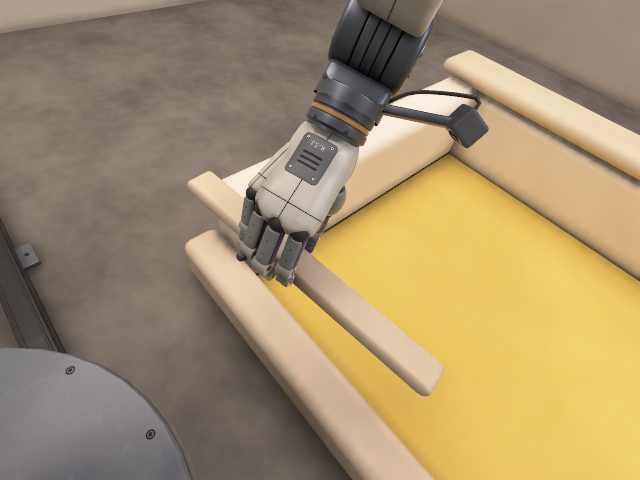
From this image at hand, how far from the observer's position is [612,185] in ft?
2.556

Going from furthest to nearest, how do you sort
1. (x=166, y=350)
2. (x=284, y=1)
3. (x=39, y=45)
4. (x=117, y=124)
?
(x=284, y=1) → (x=39, y=45) → (x=117, y=124) → (x=166, y=350)

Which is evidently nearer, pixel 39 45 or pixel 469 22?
pixel 39 45

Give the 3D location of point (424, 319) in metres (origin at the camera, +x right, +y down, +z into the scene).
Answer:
(0.213, 0.162, 0.693)

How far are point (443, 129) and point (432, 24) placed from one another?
0.685 metres

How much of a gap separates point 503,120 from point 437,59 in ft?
2.573

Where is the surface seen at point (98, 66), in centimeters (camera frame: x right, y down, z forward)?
(-74.8, -58.6, 114.7)

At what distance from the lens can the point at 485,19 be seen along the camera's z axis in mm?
1689

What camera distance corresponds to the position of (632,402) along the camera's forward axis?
64.1 cm

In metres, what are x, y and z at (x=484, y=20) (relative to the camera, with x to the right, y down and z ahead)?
(0.820, -1.094, 1.694)

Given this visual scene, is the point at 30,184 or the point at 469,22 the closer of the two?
the point at 30,184

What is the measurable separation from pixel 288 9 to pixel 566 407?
184.6 cm

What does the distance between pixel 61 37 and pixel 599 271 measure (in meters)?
1.854

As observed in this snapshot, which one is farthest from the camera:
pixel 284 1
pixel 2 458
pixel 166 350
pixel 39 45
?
pixel 284 1

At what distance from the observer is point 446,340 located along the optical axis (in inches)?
26.43

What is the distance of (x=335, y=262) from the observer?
0.752 metres

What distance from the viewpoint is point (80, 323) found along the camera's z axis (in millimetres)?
629

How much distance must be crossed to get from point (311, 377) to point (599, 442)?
52.2 cm

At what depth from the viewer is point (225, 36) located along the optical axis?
139.0cm

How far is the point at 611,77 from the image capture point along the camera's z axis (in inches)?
56.95

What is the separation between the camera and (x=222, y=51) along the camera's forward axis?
1.312 meters

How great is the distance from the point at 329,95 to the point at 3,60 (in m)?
1.396

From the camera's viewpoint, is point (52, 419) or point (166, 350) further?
point (166, 350)
